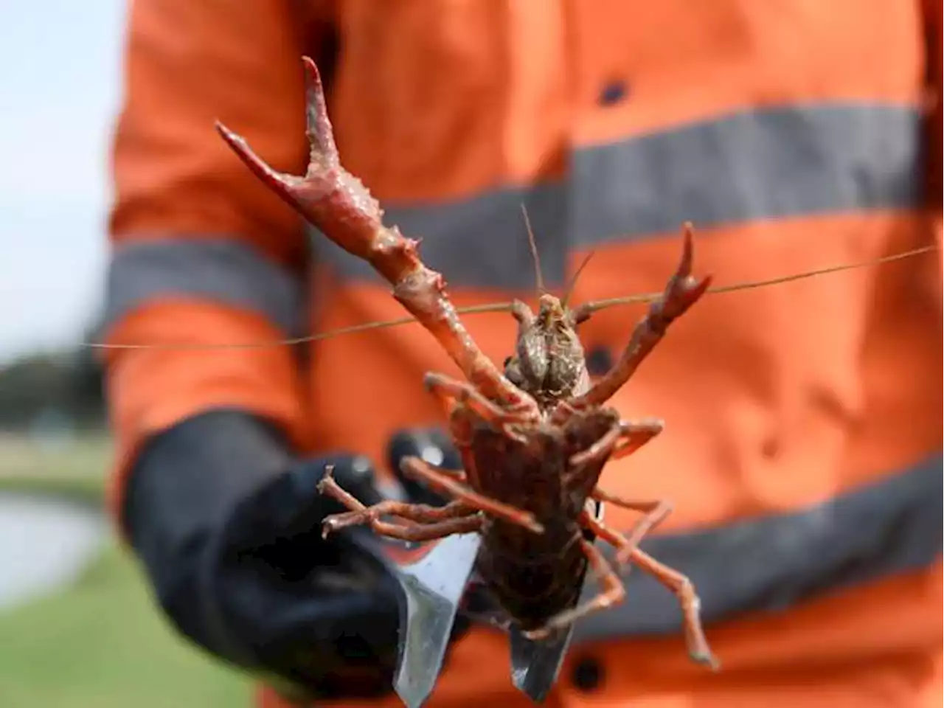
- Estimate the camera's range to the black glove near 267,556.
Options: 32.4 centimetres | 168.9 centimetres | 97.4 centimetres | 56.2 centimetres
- 97.4 centimetres
